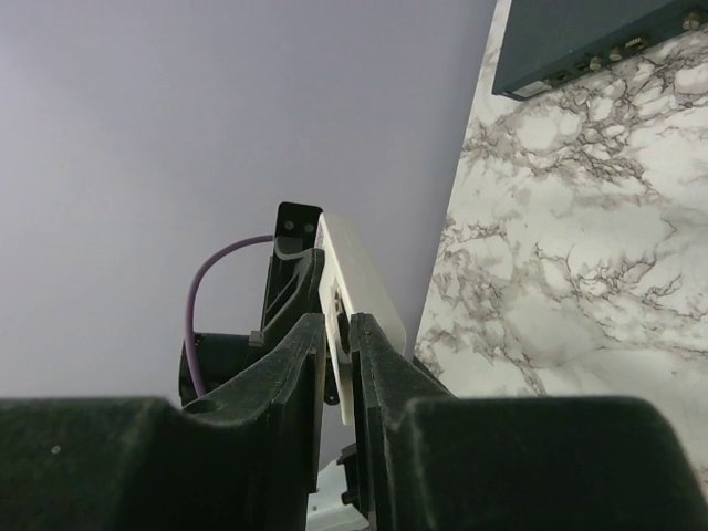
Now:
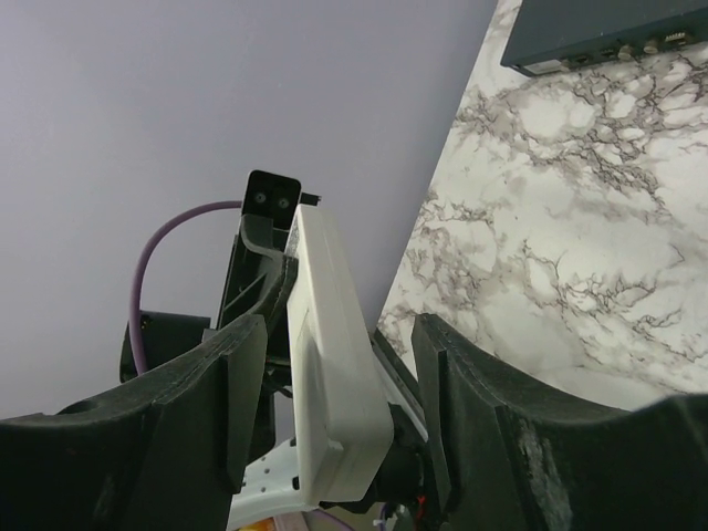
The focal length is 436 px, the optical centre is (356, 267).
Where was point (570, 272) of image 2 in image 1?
[580, 263]
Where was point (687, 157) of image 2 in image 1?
[663, 141]
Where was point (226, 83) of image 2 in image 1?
[253, 145]
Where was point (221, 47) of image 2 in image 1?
[247, 115]
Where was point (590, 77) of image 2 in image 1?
[572, 91]
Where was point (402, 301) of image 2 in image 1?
[433, 324]
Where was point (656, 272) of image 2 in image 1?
[654, 246]
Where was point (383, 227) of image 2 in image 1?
[408, 258]
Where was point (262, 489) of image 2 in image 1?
[314, 508]
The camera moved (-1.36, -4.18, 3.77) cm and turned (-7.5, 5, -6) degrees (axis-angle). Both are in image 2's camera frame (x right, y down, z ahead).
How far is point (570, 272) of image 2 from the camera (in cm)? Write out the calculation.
Same point in image 1: (580, 263)
Lens distortion: small
Corrected for the turn = (580, 263) rotated by (7.5, -5, 6) degrees = (537, 228)
Shift in y = 228 - 272 = -44 px
Pixels from centre = 228 - 267 = -39 px
Depth = (focal length · move down - pixels from centre · move ahead) / shift = (436 · (-4.18) - (-39) · 3.77) / (-44) = (-1822.48 - (-147.03)) / (-44) = -1675.45 / (-44) = 38.1 cm
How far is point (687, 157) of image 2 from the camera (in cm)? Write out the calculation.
Same point in image 1: (663, 141)
Lens distortion: small
Corrected for the turn = (663, 141) rotated by (7.5, -5, 6) degrees = (634, 117)
Shift in x = 634 - 687 = -53 px
Pixels from centre = 634 - 356 = 278 px
Depth = (focal length · move right - pixels from centre · move ahead) / shift = (436 · (-1.36) - 278 · 3.77) / (-53) = (-592.96 - 1048.06) / (-53) = -1641.02 / (-53) = 31.0 cm
